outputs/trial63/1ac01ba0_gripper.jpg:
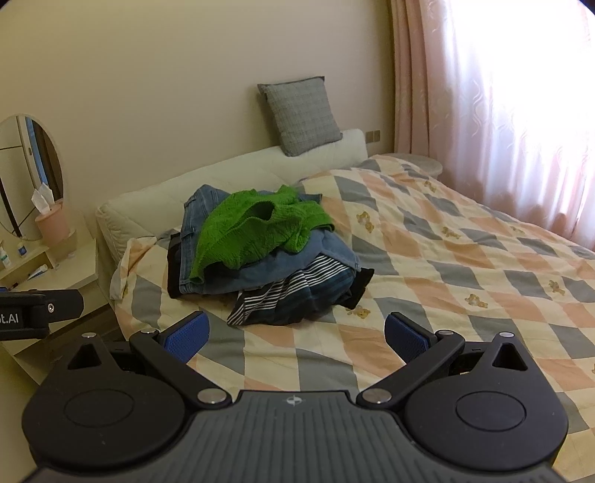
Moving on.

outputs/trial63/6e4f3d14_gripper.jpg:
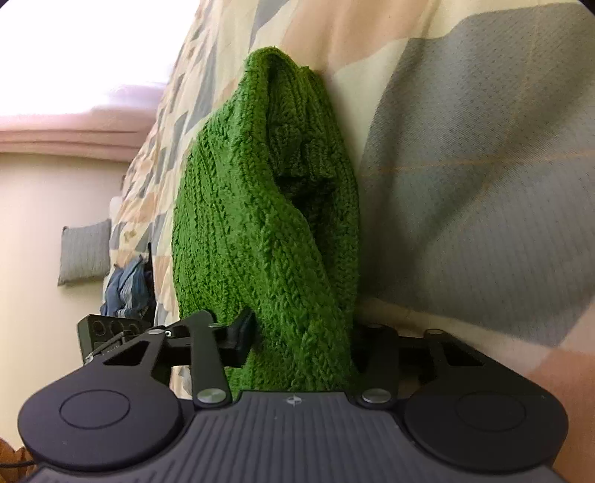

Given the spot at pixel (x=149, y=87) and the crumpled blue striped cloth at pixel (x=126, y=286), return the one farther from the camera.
the spot at pixel (x=149, y=87)
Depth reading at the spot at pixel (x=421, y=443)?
0.04m
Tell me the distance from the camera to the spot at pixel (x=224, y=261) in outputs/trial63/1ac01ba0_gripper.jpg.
0.56m
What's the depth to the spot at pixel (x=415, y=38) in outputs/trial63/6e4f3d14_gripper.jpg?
0.09m
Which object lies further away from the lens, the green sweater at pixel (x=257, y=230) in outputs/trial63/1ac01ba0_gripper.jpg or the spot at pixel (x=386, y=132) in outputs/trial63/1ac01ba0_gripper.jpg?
the spot at pixel (x=386, y=132) in outputs/trial63/1ac01ba0_gripper.jpg
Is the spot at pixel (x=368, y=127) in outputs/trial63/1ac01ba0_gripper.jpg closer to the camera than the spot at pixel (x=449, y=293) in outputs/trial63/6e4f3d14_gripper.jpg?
no
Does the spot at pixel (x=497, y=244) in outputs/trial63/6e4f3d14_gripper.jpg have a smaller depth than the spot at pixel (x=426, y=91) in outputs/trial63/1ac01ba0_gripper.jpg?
yes
